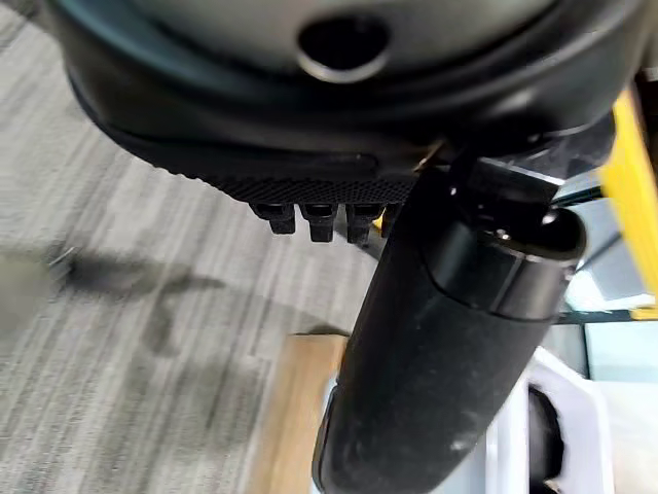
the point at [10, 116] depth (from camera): 45.7 centimeters
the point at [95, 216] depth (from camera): 50.1 centimeters
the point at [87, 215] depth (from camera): 49.5 centimeters
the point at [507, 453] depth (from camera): 26.7 centimeters
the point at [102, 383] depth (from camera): 47.8 centimeters
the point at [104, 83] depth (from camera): 4.7 centimeters
